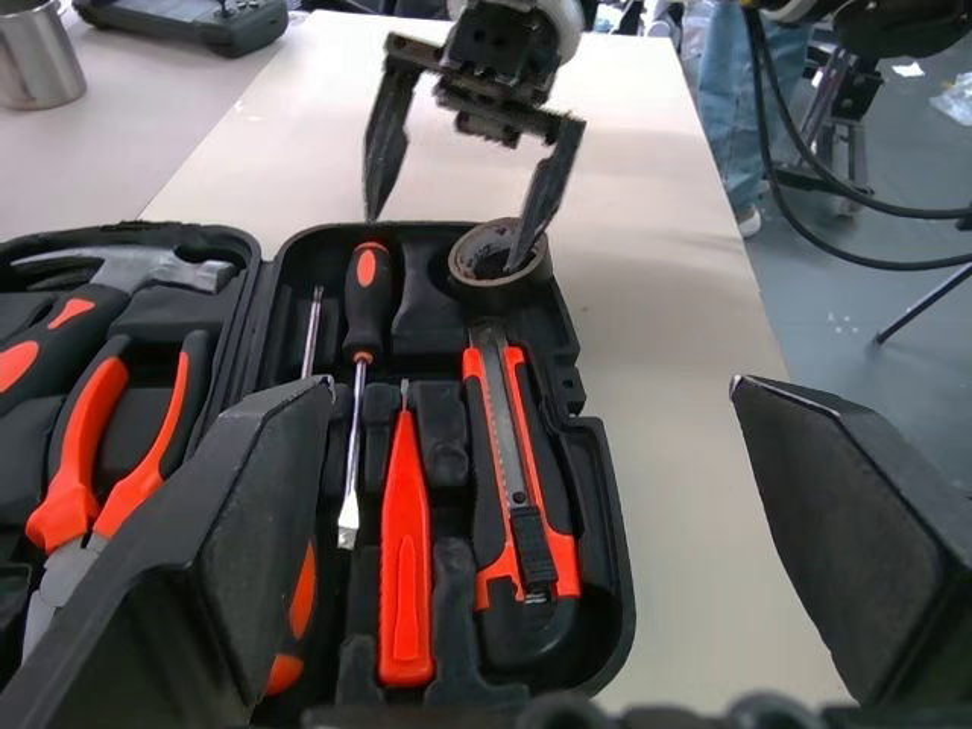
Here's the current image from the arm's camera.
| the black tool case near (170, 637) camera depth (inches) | 2.4 |
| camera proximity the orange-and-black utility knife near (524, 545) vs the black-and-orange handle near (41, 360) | orange-and-black utility knife |
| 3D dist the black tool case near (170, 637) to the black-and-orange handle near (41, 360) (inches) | 9.7 |
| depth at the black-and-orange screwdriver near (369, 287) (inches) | 11.7 |
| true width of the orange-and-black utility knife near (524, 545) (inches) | 1.3 |
